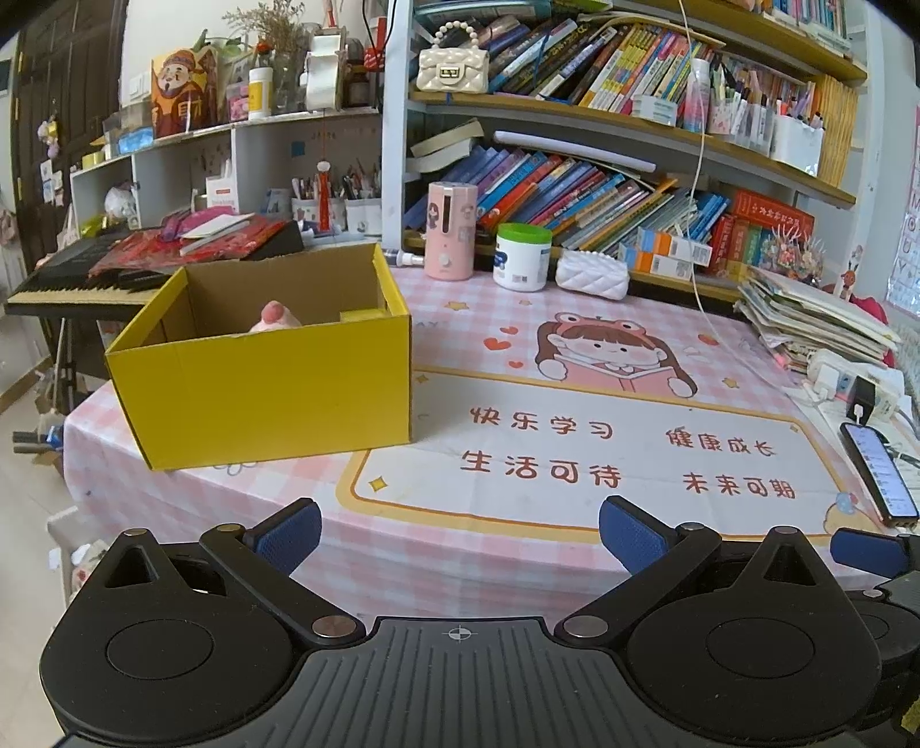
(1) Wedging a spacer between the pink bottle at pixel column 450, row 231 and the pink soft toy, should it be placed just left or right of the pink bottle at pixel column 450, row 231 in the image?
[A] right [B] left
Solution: [B] left
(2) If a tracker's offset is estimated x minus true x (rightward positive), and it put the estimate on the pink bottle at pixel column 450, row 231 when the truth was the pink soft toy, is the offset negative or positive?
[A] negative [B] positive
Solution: [B] positive
